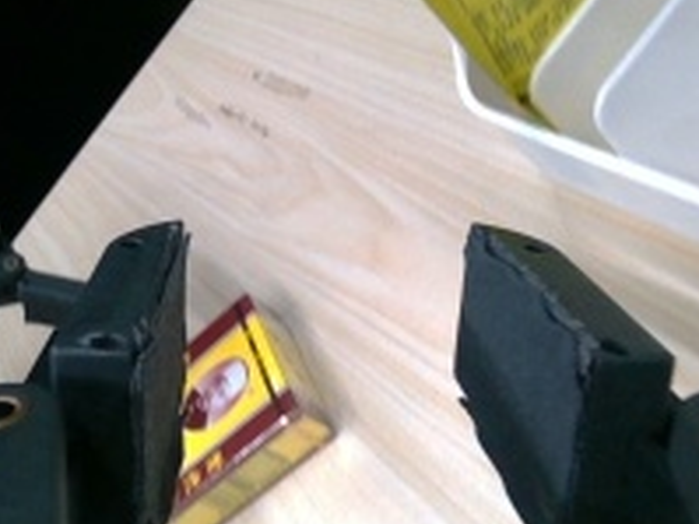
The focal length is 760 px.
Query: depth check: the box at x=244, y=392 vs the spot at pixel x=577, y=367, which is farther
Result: The box at x=244, y=392
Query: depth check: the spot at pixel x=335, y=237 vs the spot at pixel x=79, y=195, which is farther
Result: The spot at pixel x=79, y=195
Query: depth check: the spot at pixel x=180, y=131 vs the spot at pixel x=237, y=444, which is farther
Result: The spot at pixel x=180, y=131
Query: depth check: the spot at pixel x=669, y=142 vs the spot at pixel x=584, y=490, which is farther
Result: The spot at pixel x=669, y=142
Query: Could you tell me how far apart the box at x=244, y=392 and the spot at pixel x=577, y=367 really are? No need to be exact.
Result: 196 millimeters
